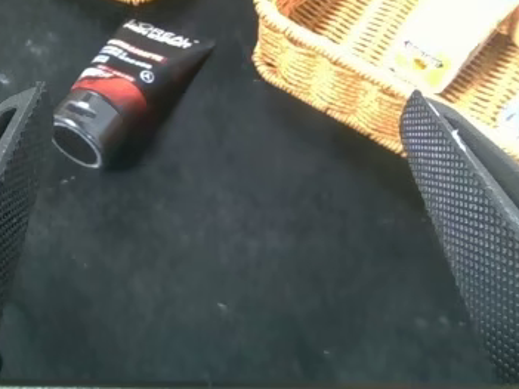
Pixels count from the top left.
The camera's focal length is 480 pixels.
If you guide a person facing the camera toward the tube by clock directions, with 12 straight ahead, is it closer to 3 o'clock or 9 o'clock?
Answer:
3 o'clock
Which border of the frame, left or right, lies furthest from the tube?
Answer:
right
